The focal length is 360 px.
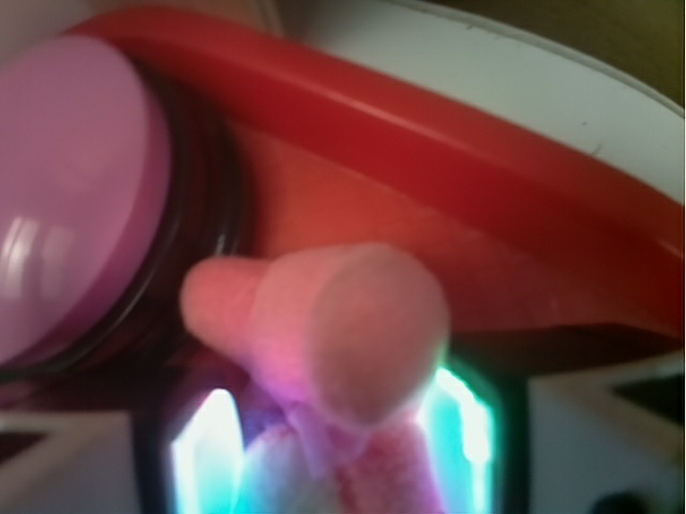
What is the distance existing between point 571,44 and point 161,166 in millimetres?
123

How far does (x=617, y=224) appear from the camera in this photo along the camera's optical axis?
0.202 feet

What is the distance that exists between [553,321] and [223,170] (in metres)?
0.08

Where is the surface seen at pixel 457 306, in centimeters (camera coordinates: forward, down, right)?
(7.7, 1.0, 2.9)

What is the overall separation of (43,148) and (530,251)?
10.1 centimetres

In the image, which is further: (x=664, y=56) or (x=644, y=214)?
(x=664, y=56)

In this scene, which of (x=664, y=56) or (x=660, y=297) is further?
(x=664, y=56)

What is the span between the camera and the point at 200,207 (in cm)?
7.0

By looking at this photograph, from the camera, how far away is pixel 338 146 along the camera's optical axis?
83 millimetres

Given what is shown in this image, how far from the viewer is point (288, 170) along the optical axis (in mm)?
88

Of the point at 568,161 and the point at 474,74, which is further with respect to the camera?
the point at 474,74

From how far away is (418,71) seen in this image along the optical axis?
0.313 ft

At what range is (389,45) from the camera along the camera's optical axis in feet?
0.32

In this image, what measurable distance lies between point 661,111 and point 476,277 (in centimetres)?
7.4

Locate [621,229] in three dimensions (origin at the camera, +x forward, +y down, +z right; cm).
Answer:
(6.2, -0.6, 5.5)

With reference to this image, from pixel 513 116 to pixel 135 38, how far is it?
3.94 inches

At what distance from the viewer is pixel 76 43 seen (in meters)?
0.07

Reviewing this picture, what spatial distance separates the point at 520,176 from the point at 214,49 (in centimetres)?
7.3

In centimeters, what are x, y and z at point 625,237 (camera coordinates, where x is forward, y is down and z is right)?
(6.2, -0.5, 5.6)

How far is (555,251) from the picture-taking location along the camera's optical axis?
7.3cm

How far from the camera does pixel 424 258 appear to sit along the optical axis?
8.0 cm
